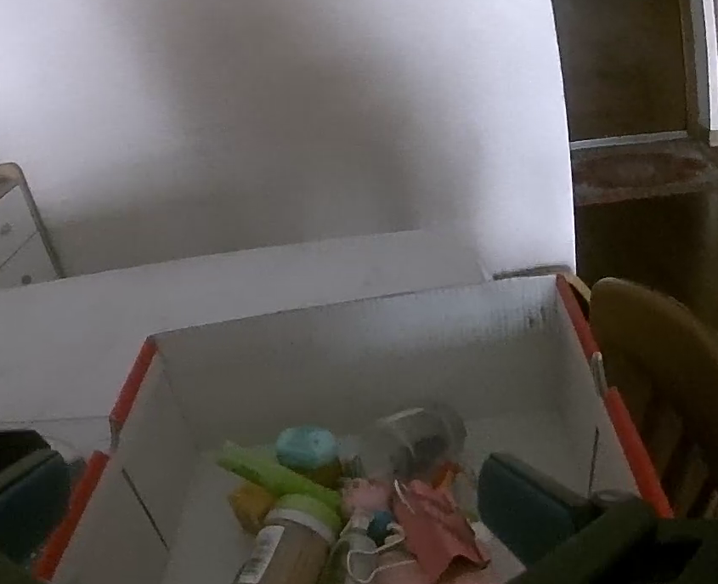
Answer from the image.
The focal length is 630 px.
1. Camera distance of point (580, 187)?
2192 millimeters
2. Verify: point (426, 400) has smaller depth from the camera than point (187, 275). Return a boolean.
True
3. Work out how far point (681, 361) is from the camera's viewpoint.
391 millimeters
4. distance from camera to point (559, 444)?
378 millimeters
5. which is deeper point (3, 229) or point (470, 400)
Point (3, 229)
